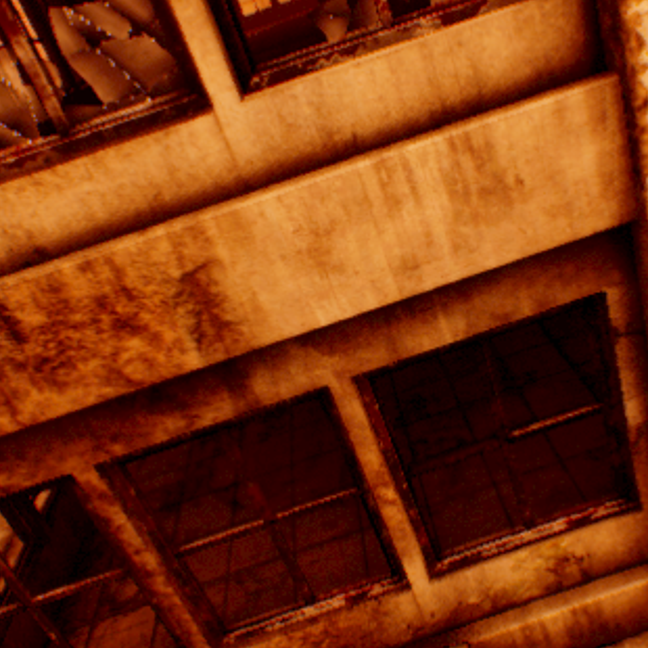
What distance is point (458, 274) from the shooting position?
308 centimetres

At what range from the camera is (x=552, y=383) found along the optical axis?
602 centimetres

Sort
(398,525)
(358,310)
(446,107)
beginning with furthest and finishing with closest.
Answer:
(398,525), (358,310), (446,107)

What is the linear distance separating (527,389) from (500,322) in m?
2.96

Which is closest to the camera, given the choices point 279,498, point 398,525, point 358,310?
point 358,310

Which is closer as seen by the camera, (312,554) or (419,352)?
(419,352)

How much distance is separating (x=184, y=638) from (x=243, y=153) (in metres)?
2.94

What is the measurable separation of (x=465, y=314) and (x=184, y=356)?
1370mm

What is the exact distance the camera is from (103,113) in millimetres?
10721

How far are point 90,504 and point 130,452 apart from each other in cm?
45

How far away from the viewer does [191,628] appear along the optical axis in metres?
4.14

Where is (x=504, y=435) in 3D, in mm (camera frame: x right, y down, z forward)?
(1049, 634, 3762)

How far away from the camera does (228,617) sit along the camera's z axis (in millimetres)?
5081

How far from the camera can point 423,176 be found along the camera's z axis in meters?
2.87

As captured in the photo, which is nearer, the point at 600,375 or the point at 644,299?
the point at 644,299

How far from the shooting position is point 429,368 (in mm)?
6954

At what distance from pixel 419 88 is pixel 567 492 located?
11.1 feet

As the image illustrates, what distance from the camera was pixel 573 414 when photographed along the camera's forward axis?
3729mm

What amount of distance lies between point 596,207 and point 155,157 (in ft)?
6.49

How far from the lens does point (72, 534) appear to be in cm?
635

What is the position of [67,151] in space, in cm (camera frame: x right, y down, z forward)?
(-107, -74, 294)

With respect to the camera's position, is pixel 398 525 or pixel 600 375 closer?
pixel 600 375

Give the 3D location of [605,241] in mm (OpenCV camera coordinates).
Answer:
(1402, -413, 3178)
